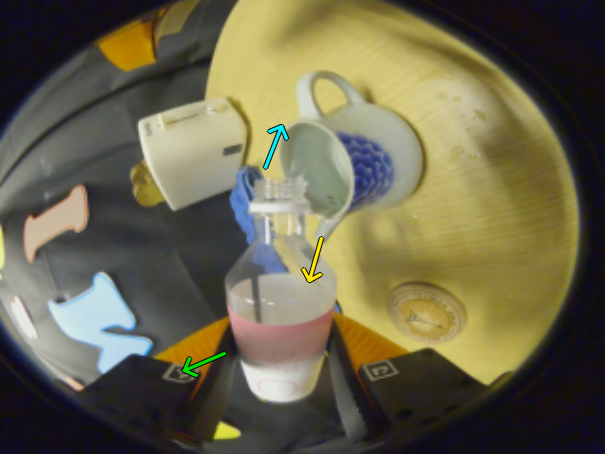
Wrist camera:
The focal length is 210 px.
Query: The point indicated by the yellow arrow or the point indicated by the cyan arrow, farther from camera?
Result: point indicated by the cyan arrow
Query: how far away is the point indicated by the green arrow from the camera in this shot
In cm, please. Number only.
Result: 5.4
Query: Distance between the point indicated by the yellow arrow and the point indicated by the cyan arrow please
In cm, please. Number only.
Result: 24.1
